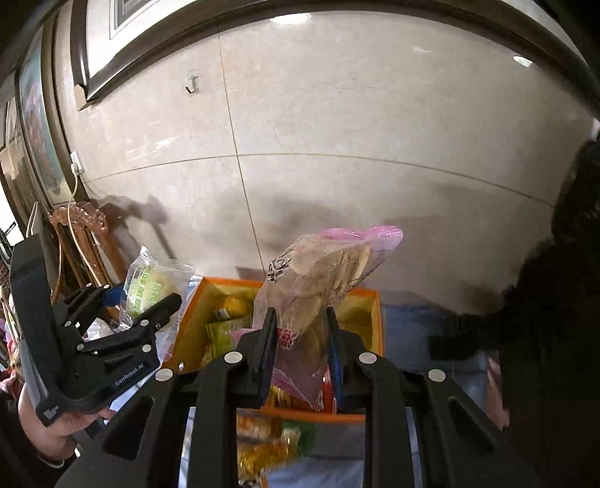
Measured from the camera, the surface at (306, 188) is 0.325 m away.
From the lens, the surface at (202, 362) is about 0.382 m away.
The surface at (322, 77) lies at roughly 0.211 m from the camera.
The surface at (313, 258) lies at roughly 0.134 m from the camera.
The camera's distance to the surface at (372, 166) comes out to 0.273 m.
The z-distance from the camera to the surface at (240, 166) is 0.327 m.
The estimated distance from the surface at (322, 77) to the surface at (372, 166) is 0.131 m.
